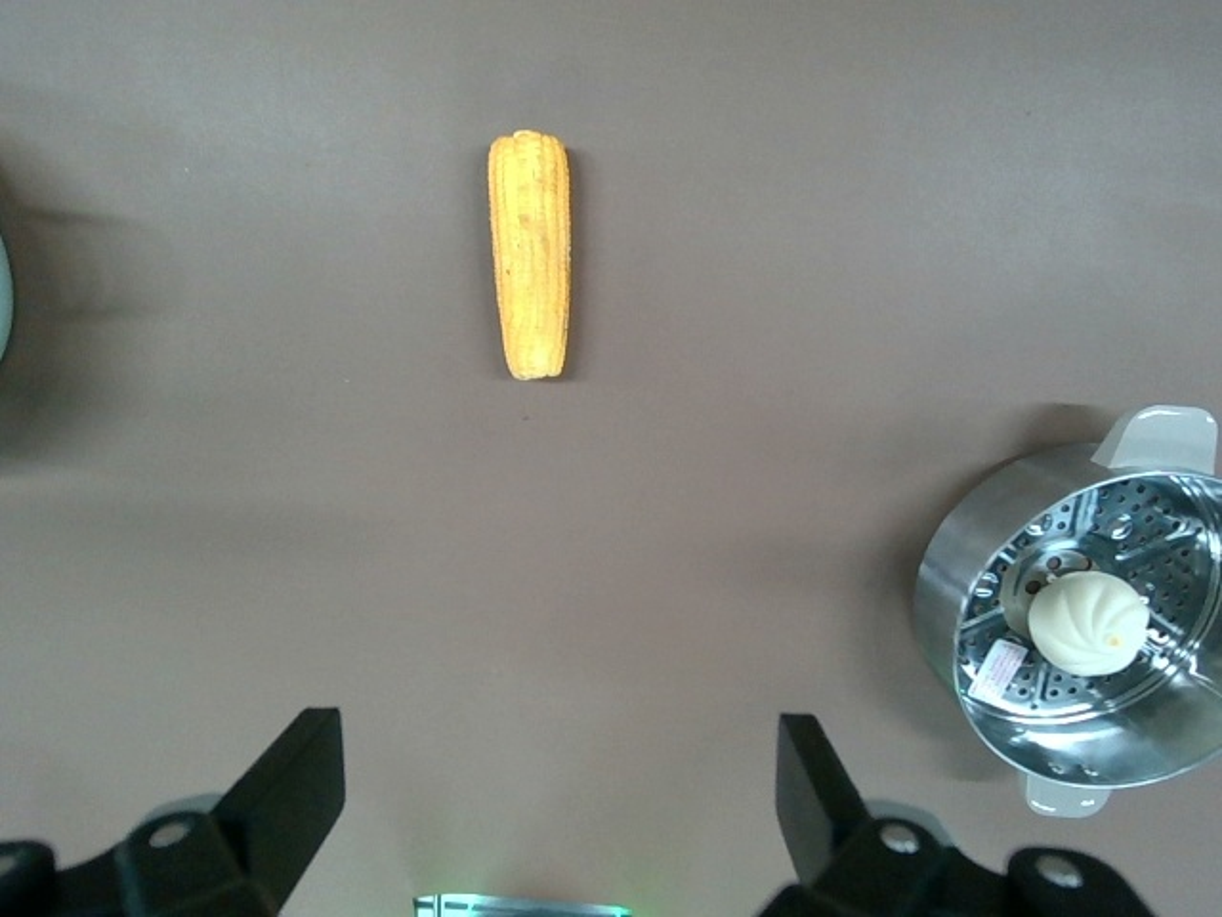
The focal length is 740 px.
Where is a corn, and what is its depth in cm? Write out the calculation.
Pixel: (527, 163)
Opposite edges: (526, 130), (536, 376)
Apparent size = sqrt((536 - 526)^2 + (376 - 130)^2) = 246 px
Actual size ≈ 15.2 cm
Depth = focal length * actual size / apparent size = 740 * 15.2 / 246 = 45.7 cm
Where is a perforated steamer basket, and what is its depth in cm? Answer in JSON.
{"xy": [1127, 507], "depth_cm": 54.1}
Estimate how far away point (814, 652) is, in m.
0.58
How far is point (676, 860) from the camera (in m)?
0.64
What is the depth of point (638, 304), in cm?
51.5
